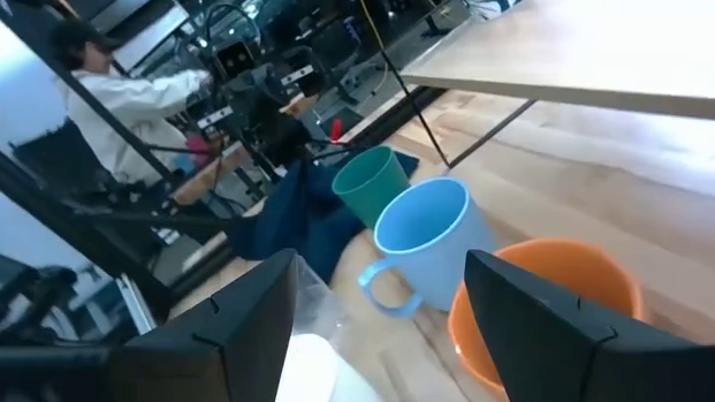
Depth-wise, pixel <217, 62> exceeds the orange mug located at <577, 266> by 31.9 centimeters.
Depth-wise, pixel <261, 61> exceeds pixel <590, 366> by 44.5 centimeters.
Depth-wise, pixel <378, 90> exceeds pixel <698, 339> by 379.8 centimeters.
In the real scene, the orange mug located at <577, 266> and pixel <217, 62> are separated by 49.9 centimeters, point to point.
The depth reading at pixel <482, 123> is 54.5 centimeters.
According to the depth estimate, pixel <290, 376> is 25.7 centimeters from the camera.
